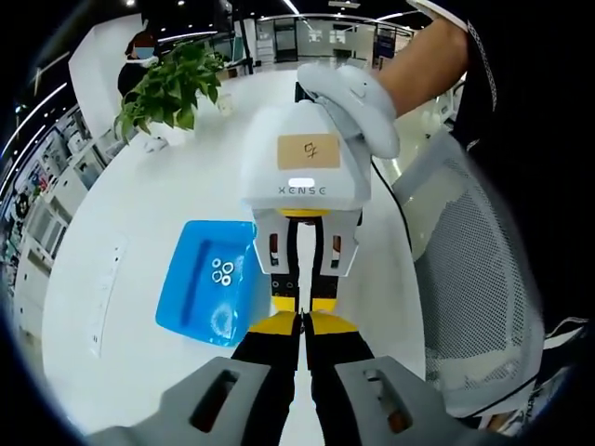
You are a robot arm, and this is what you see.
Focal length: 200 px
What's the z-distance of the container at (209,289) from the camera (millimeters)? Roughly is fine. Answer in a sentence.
The distance between the camera and the container at (209,289) comes out to 258 mm.
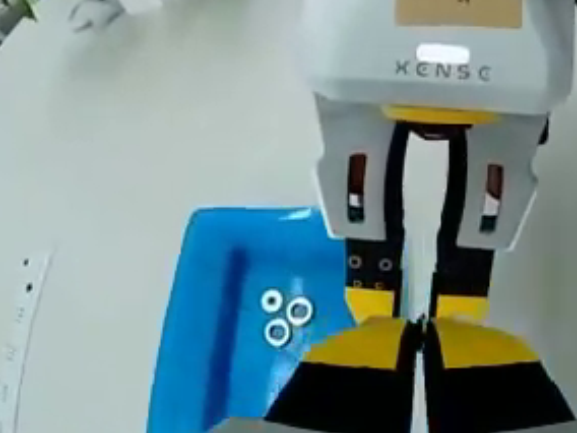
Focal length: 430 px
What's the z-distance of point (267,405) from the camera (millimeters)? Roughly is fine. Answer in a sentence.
The distance between the camera and point (267,405) comes out to 264 mm.
